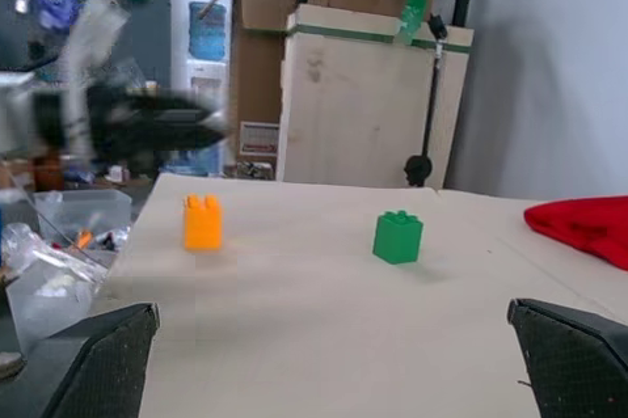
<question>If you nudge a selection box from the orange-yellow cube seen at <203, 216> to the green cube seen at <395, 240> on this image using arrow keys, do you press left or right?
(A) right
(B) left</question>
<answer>A</answer>
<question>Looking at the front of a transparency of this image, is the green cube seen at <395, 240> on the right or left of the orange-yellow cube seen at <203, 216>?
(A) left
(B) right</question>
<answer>B</answer>
